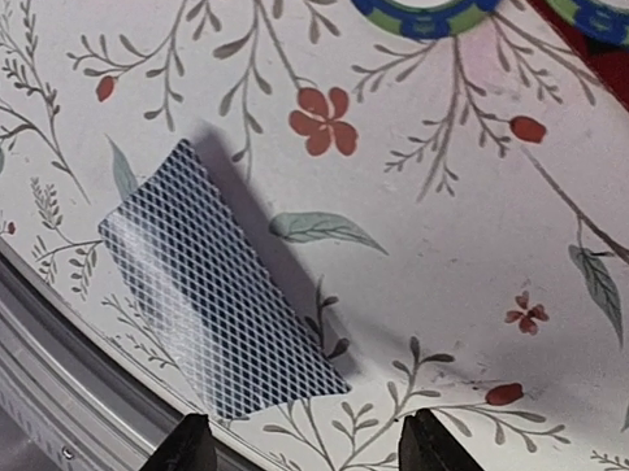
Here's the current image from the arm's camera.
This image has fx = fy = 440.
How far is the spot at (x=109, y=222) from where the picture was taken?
12.3 centimeters.
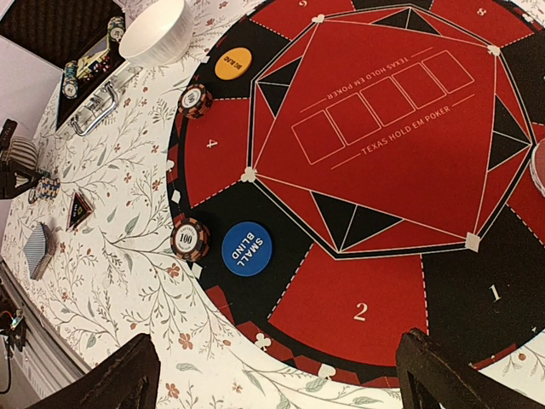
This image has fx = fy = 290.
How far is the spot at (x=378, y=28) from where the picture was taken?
26.4 centimeters.
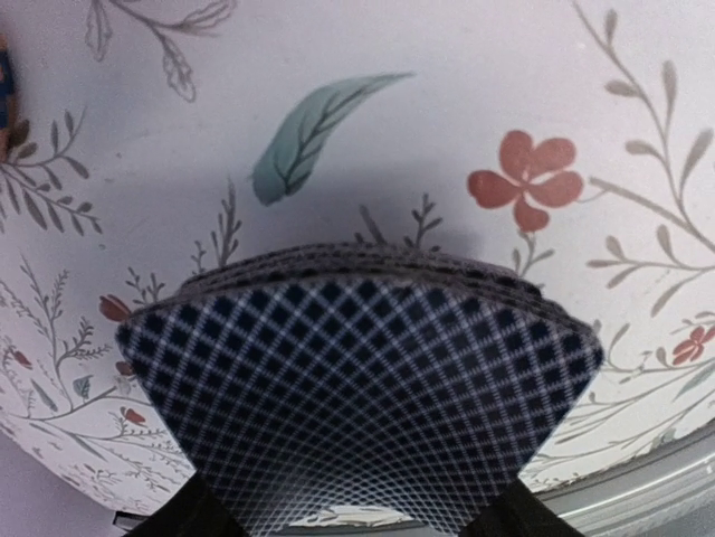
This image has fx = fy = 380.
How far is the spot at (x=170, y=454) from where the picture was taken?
13.1 centimeters.
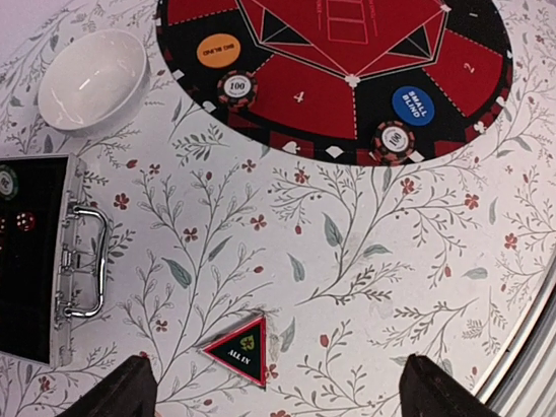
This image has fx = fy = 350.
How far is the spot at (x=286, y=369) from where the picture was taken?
27.6 centimeters.
